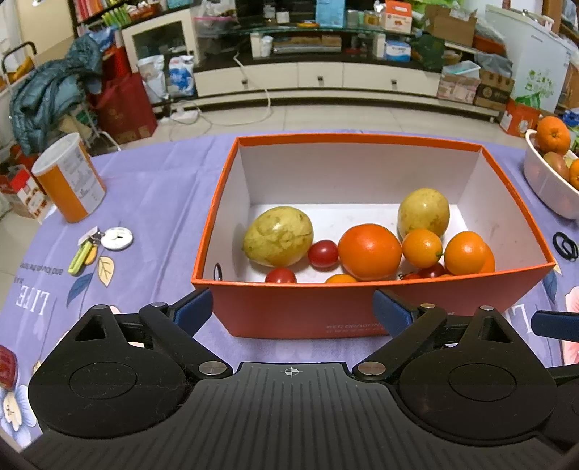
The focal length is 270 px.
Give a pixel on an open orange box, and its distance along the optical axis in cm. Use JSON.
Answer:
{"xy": [362, 318], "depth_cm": 19.0}

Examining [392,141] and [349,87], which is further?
[349,87]

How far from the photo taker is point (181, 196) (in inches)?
14.45

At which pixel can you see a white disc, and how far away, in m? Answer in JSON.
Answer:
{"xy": [117, 238], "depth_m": 0.312}

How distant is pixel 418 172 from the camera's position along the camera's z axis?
11.55 inches

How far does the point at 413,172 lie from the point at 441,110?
1481 millimetres

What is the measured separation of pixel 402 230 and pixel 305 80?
129.1 cm

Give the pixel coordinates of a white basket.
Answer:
(546,188)

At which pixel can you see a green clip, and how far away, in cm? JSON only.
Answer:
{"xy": [85, 251], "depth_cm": 29.3}

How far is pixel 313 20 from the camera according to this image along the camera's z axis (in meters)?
1.188

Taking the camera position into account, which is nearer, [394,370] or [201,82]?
[394,370]

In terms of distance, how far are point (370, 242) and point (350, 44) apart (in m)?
1.513

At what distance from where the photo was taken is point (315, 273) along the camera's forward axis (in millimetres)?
276

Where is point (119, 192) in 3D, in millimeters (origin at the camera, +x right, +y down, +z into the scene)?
(-299, -59, 387)

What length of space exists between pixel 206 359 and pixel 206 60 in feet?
5.576

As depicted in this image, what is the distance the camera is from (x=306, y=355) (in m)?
0.221

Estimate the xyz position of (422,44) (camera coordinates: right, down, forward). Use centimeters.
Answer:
(66.8, -95.9, 106.7)

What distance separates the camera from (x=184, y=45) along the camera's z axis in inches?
49.41

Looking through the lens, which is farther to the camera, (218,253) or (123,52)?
(123,52)

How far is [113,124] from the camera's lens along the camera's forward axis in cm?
115.9

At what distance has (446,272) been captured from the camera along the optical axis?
0.232 m
